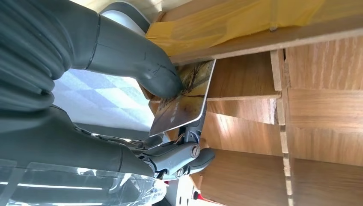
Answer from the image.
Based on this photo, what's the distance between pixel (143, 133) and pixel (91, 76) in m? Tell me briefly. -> approx 1.57 m
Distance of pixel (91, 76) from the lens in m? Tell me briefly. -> Around 2.02 m.
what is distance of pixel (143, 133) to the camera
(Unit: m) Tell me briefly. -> It's 3.32 m away.
